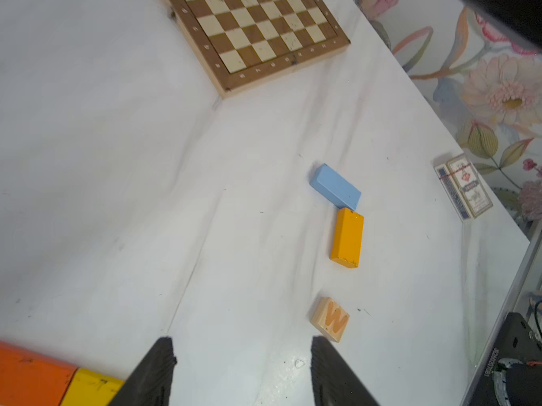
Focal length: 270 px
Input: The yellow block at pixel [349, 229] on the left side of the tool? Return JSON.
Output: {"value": false}
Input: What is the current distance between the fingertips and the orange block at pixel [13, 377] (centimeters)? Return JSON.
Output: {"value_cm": 19}
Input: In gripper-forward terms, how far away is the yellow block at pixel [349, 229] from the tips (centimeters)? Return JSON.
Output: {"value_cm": 20}
